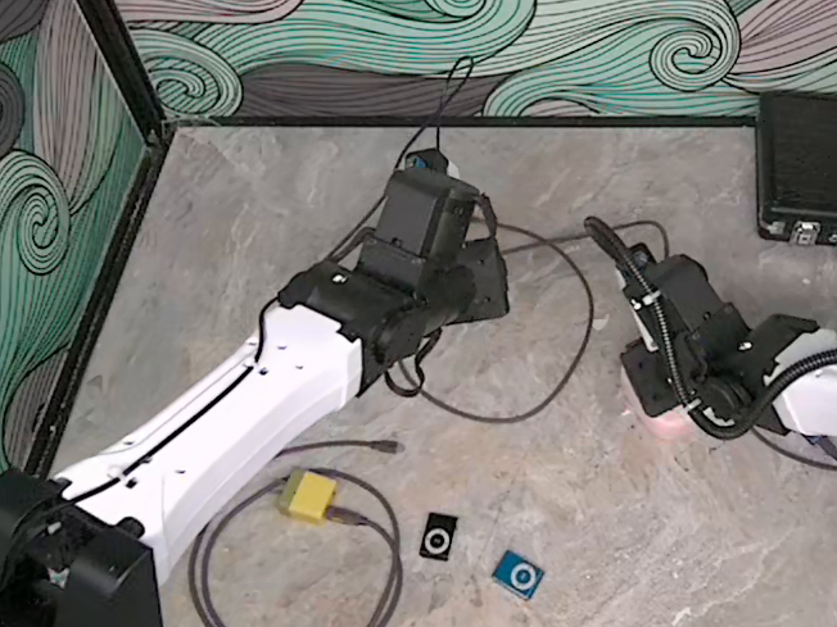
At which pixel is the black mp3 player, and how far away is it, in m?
(439, 531), 0.875 m
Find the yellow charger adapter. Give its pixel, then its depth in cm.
(312, 493), 89.1 cm
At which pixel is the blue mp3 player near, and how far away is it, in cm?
(520, 573), 85.2 cm
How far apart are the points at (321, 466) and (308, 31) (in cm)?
53.8
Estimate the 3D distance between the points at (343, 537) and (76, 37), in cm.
66.3
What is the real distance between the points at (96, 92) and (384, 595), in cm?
70.7
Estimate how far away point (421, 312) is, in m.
0.633
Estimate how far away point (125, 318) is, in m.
1.046
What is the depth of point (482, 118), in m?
1.285
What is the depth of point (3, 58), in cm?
95.7
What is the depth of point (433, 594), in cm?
85.3
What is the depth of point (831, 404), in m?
0.609
